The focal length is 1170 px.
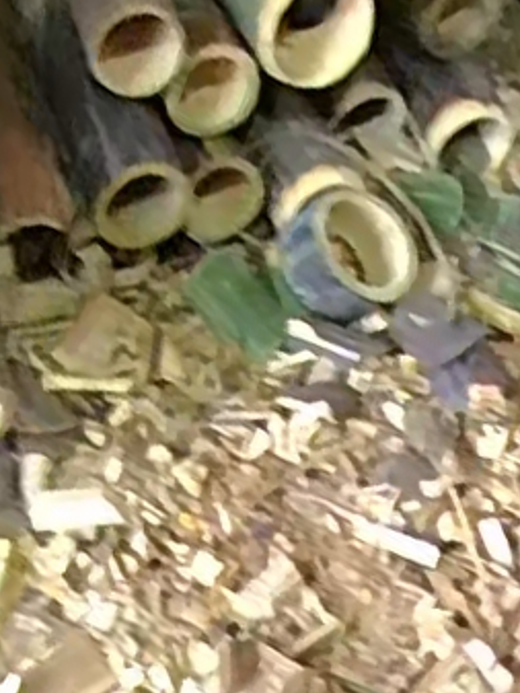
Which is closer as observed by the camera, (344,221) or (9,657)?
(9,657)

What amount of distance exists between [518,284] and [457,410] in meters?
0.114

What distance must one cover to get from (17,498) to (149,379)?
0.109 meters

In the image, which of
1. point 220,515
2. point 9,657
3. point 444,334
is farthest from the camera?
point 444,334

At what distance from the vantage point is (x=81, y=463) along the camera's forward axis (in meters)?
0.630

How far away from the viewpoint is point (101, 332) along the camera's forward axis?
68.1 centimetres

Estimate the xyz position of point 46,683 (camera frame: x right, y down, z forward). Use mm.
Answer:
(-102, 159, 536)

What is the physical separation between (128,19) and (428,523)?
0.306 m

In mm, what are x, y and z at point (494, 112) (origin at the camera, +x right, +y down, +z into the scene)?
(151, -149, 786)

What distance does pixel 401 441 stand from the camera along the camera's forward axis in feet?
2.142

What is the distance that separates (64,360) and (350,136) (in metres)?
0.257

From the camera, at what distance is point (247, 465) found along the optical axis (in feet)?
2.082

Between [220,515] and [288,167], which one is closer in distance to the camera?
[220,515]

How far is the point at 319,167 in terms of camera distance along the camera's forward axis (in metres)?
0.726

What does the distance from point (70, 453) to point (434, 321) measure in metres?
0.226

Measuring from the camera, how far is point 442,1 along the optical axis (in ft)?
2.497

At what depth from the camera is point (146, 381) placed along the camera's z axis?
2.171 feet

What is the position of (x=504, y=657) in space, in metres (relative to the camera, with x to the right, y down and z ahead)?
(0.123, 0.155, 0.573)

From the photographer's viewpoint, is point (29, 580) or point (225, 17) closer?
point (29, 580)

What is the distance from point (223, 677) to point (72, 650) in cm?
7.4

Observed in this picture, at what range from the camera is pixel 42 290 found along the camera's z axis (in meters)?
0.698

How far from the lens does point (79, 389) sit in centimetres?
65.5

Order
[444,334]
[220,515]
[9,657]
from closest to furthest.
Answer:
[9,657] → [220,515] → [444,334]
